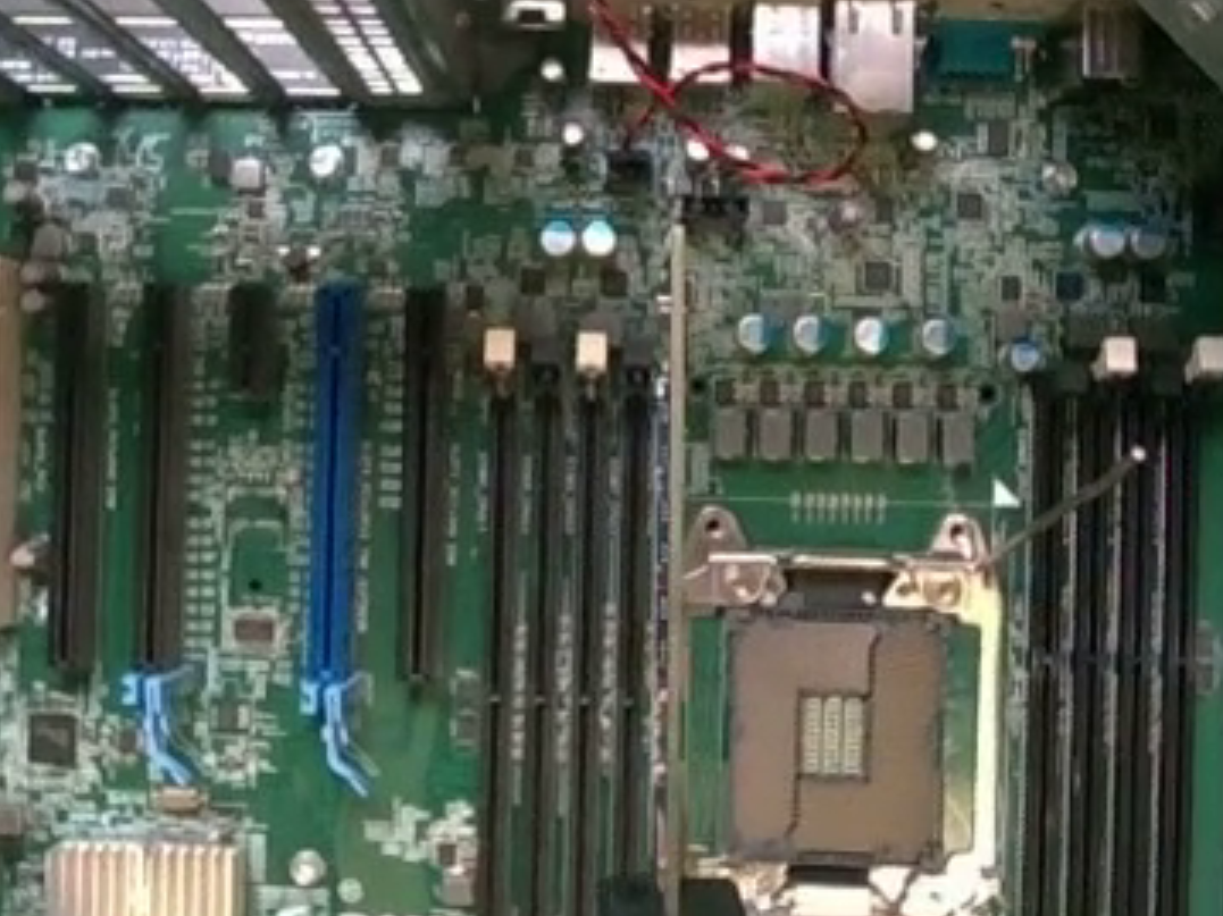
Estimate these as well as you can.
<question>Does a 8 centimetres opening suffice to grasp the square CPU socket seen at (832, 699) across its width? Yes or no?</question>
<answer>yes</answer>
